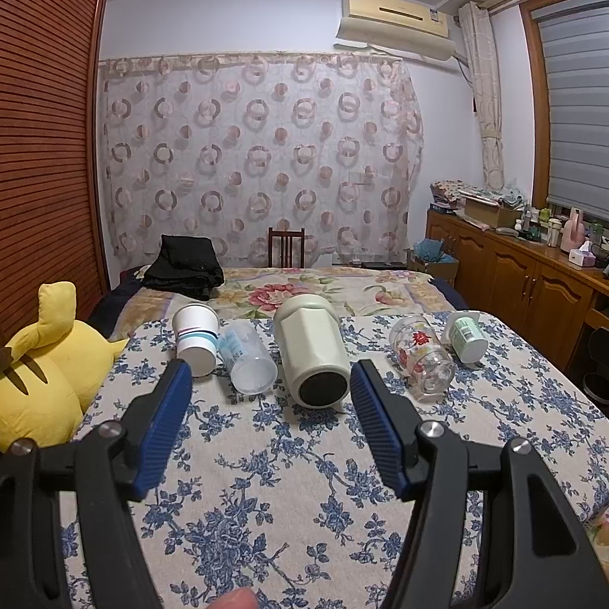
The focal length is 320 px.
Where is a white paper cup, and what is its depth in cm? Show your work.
Location: (195, 323)
Edges: (176, 340), (217, 340)
Apparent size = 217 − 176 = 41 px
Actual size ≈ 5.3 cm
Distance from the camera = focal length × actual size ÷ apparent size = 320 × 5.3 ÷ 41 = 41.4 cm
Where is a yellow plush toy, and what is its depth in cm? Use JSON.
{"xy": [34, 389], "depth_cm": 46.4}
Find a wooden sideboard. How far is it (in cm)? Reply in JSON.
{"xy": [530, 285], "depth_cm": 121.4}
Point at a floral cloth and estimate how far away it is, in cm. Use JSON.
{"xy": [270, 498], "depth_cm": 23.3}
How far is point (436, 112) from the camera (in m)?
1.948
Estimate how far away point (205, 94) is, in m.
1.855
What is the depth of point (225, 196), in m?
2.109
